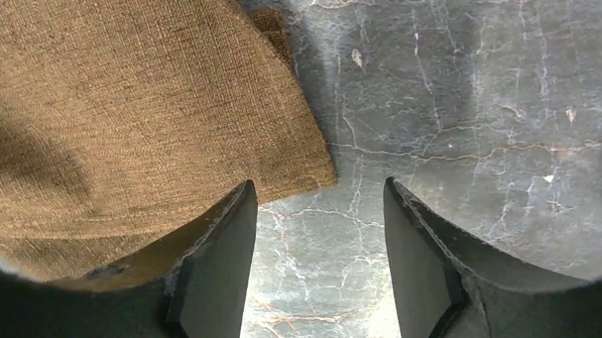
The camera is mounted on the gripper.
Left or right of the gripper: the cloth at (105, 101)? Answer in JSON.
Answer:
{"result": "left"}
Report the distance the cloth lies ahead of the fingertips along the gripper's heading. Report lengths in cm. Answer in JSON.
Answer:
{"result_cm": 2.5}
